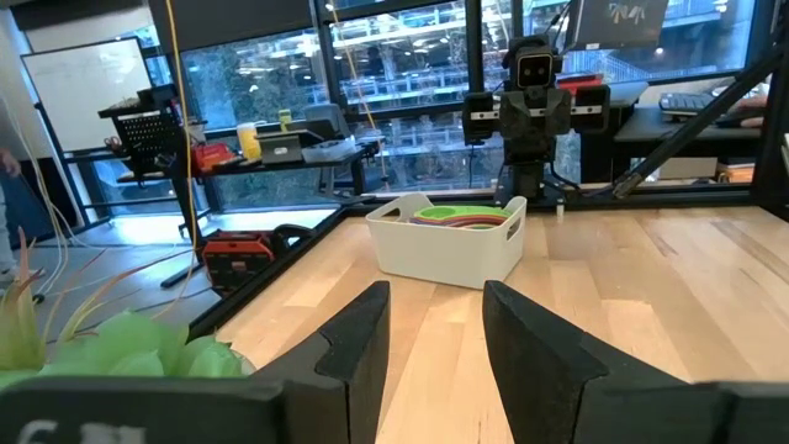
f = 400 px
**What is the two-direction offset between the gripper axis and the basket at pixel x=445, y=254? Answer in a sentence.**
Shift 4.6 centimeters right and 14.4 centimeters down.

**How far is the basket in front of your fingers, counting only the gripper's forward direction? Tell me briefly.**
About 35.0 centimeters along the axis.

